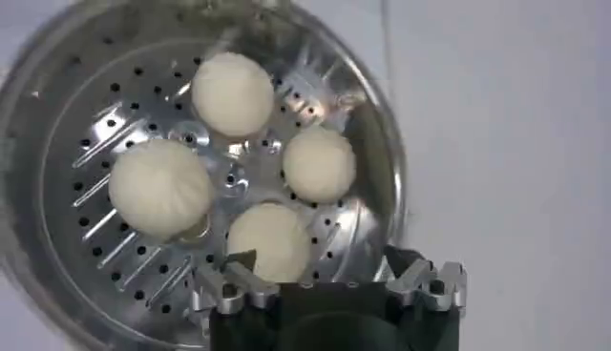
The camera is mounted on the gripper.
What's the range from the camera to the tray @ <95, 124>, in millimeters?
254mm
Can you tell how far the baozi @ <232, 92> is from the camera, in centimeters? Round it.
26cm
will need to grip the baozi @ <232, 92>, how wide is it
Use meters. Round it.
0.07m
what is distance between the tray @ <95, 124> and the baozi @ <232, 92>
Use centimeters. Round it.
12cm
